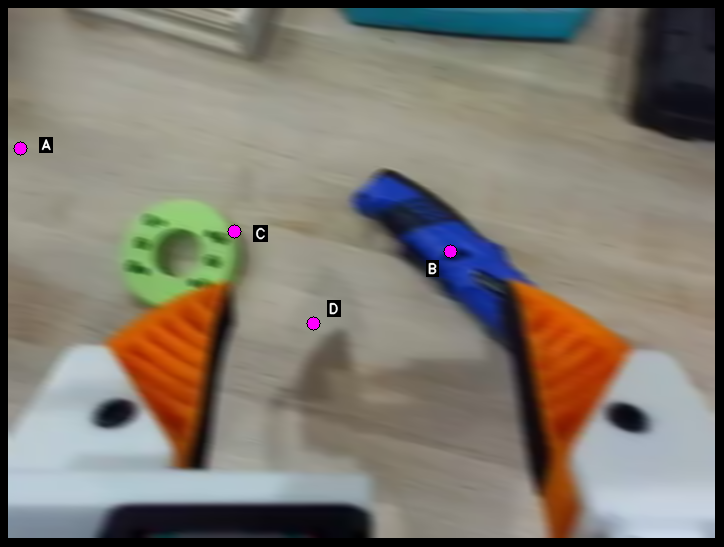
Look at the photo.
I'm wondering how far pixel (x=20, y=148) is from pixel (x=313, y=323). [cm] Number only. 29
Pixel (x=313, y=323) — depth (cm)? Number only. 43
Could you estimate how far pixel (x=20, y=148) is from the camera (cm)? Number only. 45
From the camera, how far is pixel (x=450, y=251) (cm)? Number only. 39
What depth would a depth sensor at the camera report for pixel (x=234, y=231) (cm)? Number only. 44
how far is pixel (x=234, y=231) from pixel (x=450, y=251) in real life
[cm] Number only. 18
